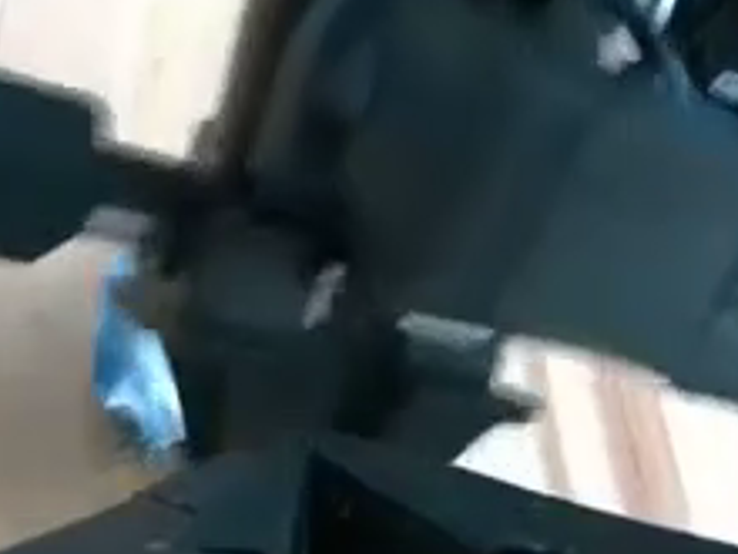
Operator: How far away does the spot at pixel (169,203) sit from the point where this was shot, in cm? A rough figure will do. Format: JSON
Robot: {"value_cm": 18}
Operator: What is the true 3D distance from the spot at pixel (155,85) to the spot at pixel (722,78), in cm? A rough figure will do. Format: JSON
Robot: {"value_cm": 46}
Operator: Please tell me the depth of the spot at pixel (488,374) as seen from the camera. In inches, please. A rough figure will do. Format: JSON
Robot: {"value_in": 8}
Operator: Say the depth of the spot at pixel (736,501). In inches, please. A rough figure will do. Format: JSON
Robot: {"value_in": 13}
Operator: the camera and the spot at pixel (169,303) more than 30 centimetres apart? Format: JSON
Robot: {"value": false}
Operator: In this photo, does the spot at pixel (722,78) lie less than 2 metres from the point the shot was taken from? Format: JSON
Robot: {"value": true}
